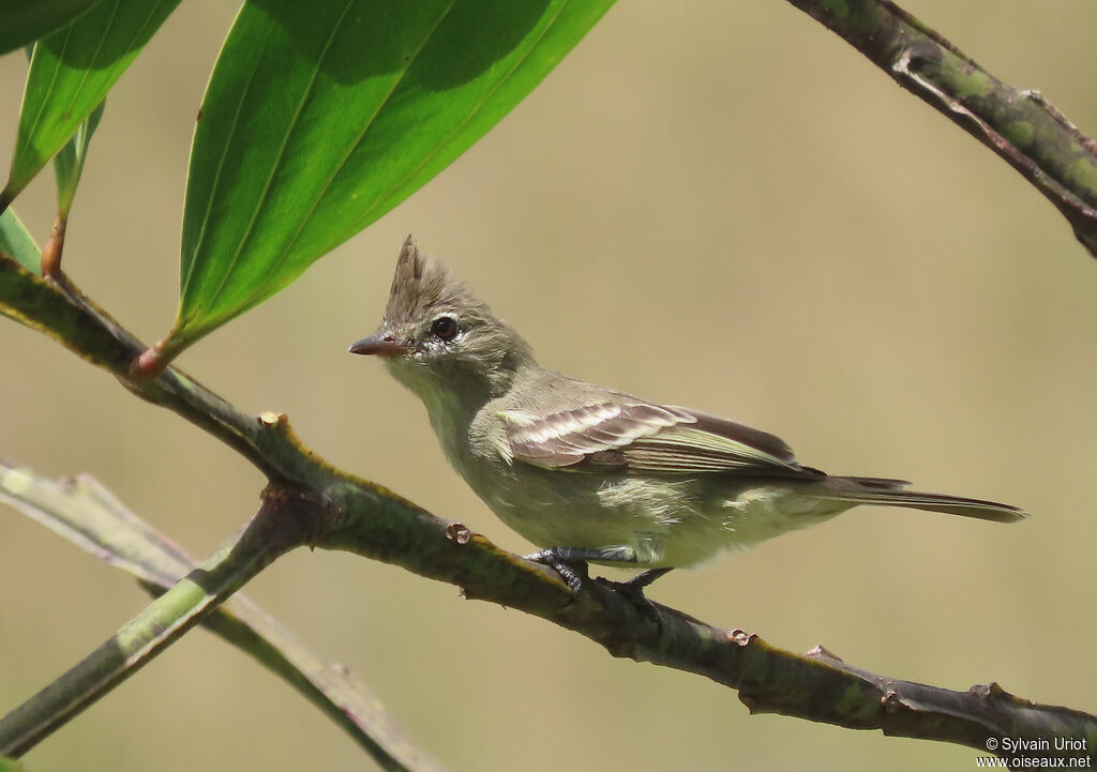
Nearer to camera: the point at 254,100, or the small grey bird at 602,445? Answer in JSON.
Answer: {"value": "point at 254,100"}
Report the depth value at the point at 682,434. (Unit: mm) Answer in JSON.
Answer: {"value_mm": 309}
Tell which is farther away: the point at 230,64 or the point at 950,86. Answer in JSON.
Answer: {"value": "point at 950,86"}
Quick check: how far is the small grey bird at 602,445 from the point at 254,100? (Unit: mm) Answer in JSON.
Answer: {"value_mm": 139}
